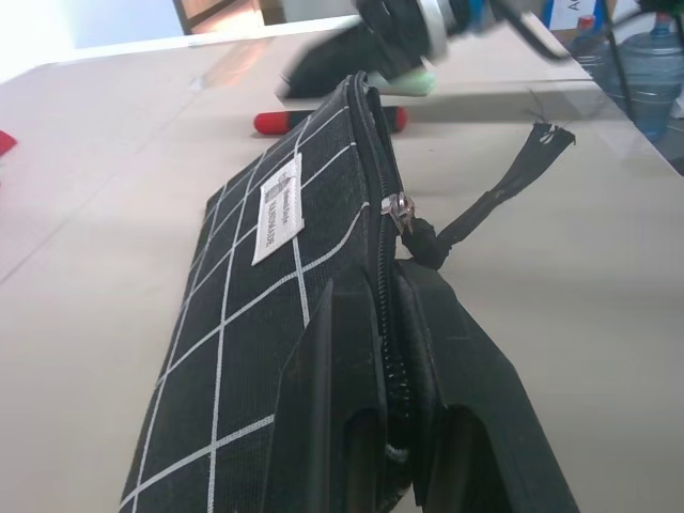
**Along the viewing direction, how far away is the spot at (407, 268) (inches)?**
About 3.3 in from the camera.

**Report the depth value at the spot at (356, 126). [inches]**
6.2 in or so.

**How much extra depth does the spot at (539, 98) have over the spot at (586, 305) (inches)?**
The spot at (539, 98) is farther by 6.7 in.

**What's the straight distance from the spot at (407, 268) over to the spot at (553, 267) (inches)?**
Looks like 6.0 in.

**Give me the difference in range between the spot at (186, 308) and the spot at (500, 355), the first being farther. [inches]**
Just about 5.3 in.

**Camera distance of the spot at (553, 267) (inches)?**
The depth is 8.1 in.

